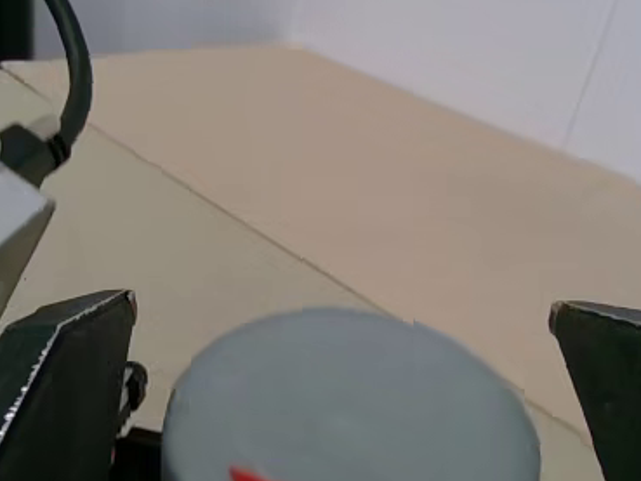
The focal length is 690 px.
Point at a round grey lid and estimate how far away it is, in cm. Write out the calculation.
Pixel: (343, 407)
Edges: (164, 444), (537, 473)
Span in the image = sqrt((537 - 164)^2 + (473 - 444)^2) = 374 px
Physical span: about 4.5 cm
Depth = focal length * physical span / span in the image = 690 * 4.5 / 374 = 8.3 cm
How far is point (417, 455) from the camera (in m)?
0.083
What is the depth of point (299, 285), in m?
0.394
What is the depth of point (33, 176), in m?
0.122
